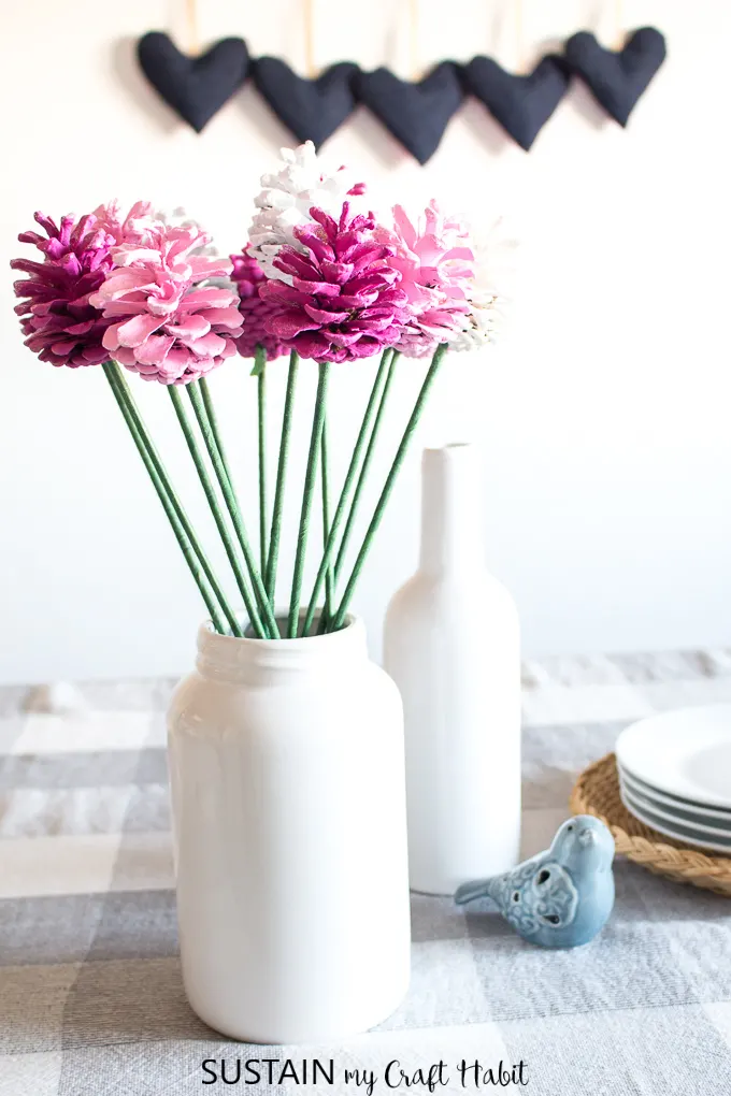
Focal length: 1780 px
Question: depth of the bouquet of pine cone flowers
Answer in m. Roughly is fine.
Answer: Close to 0.8 m.

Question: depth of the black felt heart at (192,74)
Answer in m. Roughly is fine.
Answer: Close to 1.5 m.

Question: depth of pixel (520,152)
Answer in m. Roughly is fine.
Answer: Close to 1.6 m.

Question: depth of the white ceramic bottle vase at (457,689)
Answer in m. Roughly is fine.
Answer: Close to 0.9 m.

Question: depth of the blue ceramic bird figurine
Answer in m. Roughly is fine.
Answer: Close to 0.9 m.

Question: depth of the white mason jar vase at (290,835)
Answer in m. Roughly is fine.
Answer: Close to 0.8 m.

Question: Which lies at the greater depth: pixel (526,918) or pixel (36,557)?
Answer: Farther: pixel (36,557)

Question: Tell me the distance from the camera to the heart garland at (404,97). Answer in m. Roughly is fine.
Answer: Its depth is about 1.5 m.

